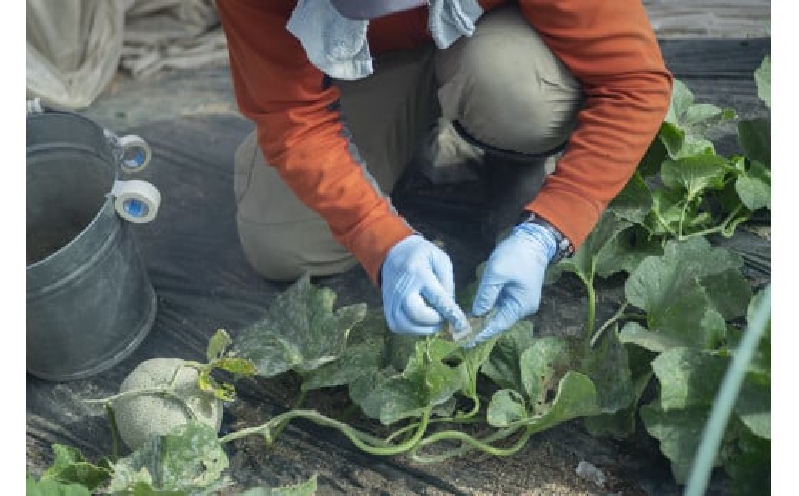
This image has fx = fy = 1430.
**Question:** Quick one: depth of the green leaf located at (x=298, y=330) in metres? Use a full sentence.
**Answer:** The green leaf located at (x=298, y=330) appears at a camera distance of 1.80 m.

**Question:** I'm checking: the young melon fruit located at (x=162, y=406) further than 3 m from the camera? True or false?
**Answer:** False

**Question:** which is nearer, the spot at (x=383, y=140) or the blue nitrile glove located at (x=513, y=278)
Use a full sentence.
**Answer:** Of the spot at (x=383, y=140) and the blue nitrile glove located at (x=513, y=278), the one in front from the camera's view is the blue nitrile glove located at (x=513, y=278).

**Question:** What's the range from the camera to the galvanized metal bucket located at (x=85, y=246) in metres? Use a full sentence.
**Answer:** Relative to the camera, the galvanized metal bucket located at (x=85, y=246) sits at a depth of 1.77 m.

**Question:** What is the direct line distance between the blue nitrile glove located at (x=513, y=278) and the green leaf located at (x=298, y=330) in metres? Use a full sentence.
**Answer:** The blue nitrile glove located at (x=513, y=278) and the green leaf located at (x=298, y=330) are 0.29 m apart.

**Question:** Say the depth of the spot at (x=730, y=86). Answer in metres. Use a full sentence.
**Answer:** The distance from the camera to the spot at (x=730, y=86) is 2.15 m.

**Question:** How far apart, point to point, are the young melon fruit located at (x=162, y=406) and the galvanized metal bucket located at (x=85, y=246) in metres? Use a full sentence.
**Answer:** The vector from the young melon fruit located at (x=162, y=406) to the galvanized metal bucket located at (x=85, y=246) has a length of 0.23 m.

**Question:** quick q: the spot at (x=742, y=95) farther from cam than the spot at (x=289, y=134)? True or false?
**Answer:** True

